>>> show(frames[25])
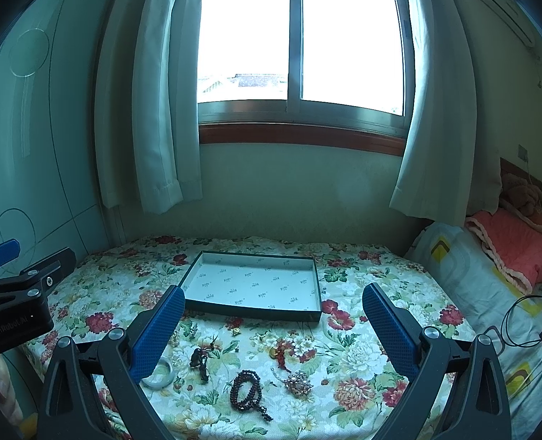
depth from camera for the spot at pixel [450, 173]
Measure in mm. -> 540 millimeters
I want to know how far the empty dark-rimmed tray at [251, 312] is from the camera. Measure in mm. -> 424 millimeters
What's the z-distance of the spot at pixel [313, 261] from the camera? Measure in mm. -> 599 millimeters
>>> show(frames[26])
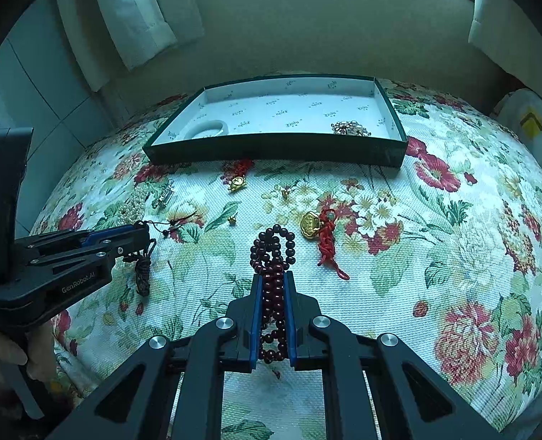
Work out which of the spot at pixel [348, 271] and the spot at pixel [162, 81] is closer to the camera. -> the spot at pixel [348, 271]
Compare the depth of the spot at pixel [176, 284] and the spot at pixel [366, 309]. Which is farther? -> the spot at pixel [176, 284]
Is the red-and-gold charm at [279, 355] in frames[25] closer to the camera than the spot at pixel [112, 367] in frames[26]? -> no
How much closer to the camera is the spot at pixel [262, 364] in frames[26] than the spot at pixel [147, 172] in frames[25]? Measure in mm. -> 440 millimeters
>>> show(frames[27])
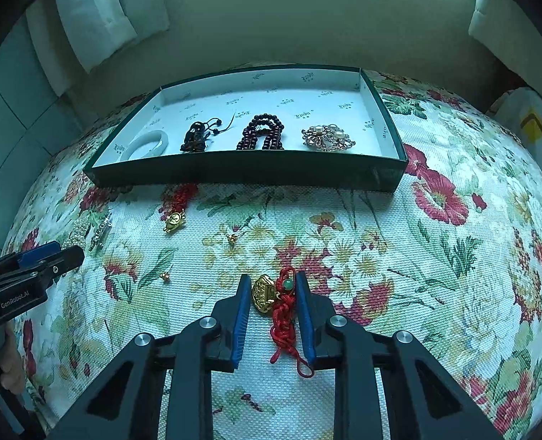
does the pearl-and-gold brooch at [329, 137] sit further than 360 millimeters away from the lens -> no
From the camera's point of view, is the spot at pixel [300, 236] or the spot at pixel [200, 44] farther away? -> the spot at pixel [200, 44]
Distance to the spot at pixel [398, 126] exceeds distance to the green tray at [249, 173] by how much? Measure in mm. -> 42 millimeters
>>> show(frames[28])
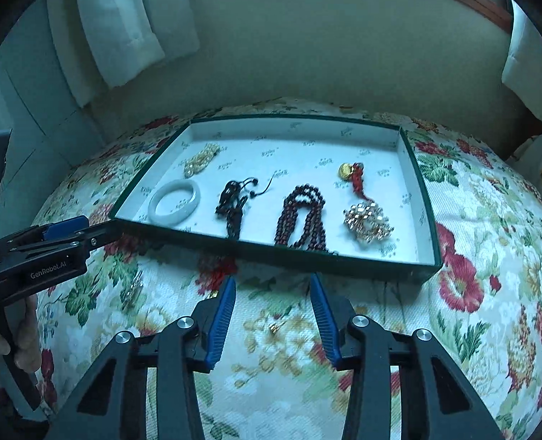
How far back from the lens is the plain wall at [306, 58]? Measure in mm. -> 389 millimeters
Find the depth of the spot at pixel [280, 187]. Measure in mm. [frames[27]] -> 170 millimeters
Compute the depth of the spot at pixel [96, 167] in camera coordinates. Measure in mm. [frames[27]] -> 176 millimeters
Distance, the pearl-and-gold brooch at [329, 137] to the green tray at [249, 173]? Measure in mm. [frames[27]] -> 80 millimeters
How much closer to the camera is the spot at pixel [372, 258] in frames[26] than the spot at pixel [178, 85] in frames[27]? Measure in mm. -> 139 millimeters
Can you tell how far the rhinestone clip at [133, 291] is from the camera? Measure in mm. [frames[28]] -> 177 millimeters
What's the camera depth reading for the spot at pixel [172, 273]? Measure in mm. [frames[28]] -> 188 millimeters
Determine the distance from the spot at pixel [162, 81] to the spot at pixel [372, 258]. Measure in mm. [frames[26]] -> 754 millimeters
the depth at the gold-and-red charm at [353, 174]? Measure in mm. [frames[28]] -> 224 millimeters
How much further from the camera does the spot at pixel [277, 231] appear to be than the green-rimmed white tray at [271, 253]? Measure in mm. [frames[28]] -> 28 millimeters
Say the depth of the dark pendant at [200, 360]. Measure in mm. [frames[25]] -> 318 millimeters
